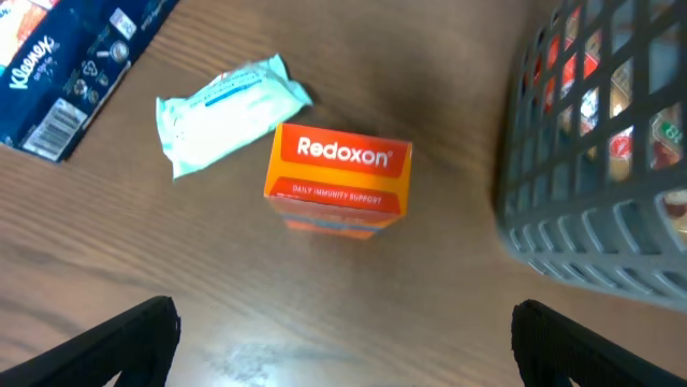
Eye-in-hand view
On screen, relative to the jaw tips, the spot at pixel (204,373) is lower.
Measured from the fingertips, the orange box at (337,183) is 8.1 centimeters away.
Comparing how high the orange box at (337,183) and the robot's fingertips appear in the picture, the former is higher.
